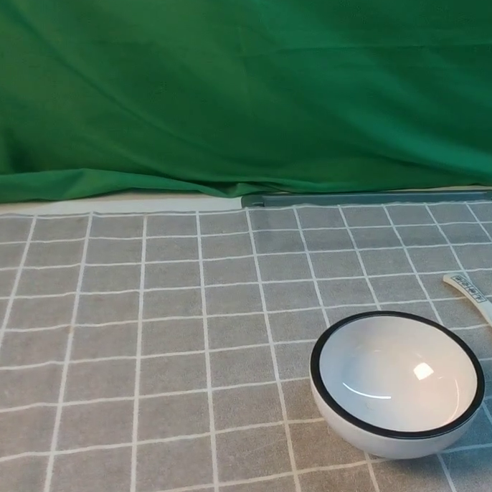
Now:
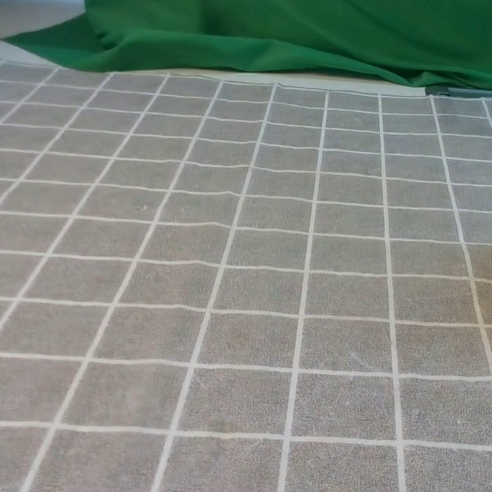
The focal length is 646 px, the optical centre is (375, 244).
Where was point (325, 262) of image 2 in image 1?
[152, 429]
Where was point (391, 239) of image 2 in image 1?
[213, 389]
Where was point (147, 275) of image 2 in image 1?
out of view
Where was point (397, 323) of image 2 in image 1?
[221, 486]
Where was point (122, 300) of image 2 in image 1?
out of view
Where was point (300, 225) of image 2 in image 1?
[125, 389]
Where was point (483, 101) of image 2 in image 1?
[295, 209]
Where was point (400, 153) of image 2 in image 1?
[219, 284]
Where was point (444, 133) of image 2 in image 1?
[259, 253]
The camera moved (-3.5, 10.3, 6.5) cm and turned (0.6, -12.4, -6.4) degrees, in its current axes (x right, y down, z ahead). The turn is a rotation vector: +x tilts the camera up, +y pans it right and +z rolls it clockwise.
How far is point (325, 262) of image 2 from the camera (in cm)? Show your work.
Same point in image 1: (152, 429)
Lens distortion: small
With the camera's turn undone = (152, 429) rotated by (-0.6, 12.4, 6.4) degrees = (281, 409)
Disparity in y = 409 − 262 = 147 px
Pixels from centre = 409 − 244 = 165 px
Depth = (focal length × move down − pixels from centre × move ahead) / disparity = (646 × 10.3 − 165 × 6.5) / 147 = (6653.8 − 1072.5) / 147 = 5581.3 / 147 = 38.0 cm
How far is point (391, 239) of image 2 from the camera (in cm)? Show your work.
Same point in image 1: (213, 389)
Lens distortion: small
With the camera's turn undone = (213, 389) rotated by (-0.6, 12.4, 6.4) degrees = (341, 381)
Disparity in y = 381 − 239 = 142 px
Pixels from centre = 381 − 244 = 137 px
Depth = (focal length × move down − pixels from centre × move ahead) / disparity = (646 × 10.3 − 137 × 6.5) / 142 = (6653.8 − 890.5) / 142 = 5763.3 / 142 = 40.6 cm
